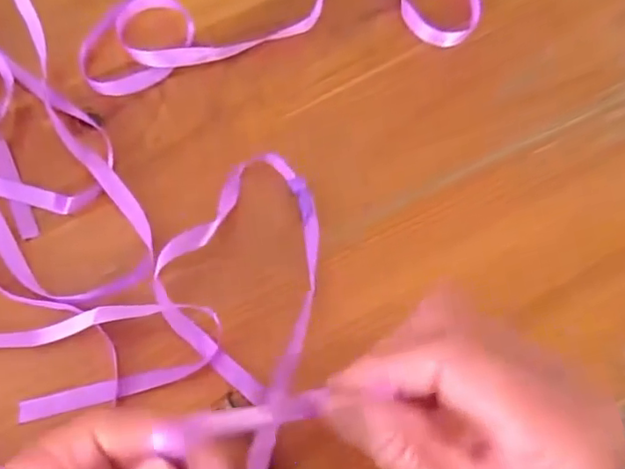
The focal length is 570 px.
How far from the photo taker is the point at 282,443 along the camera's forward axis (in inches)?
10.13

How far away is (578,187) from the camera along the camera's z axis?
338 millimetres

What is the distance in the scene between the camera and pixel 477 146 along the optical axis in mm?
345

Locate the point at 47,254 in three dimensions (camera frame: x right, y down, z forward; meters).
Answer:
(-0.141, 0.011, 0.287)

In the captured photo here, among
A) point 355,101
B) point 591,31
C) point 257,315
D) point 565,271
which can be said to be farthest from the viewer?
point 591,31

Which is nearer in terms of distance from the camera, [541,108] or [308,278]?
[308,278]

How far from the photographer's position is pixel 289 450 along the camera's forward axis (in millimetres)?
257

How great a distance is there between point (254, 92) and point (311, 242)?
0.099 meters

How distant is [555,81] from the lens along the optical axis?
367 millimetres

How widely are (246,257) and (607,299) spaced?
187 mm

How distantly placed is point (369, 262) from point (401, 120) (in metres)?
0.090

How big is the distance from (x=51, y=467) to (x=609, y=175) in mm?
320

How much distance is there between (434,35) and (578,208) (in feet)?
0.433

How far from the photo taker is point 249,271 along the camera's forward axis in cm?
29.7

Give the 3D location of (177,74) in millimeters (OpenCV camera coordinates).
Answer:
(-81, -91, 340)

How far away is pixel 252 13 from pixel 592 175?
224 mm

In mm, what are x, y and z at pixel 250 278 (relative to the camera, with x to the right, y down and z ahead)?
(-34, 24, 296)

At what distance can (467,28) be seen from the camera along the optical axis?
37.8cm

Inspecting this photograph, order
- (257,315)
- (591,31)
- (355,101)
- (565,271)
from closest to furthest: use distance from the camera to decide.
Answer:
(257,315)
(565,271)
(355,101)
(591,31)

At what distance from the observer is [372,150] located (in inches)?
13.43

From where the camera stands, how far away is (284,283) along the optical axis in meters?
0.294

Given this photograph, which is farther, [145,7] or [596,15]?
[596,15]

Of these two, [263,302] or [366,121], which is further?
[366,121]
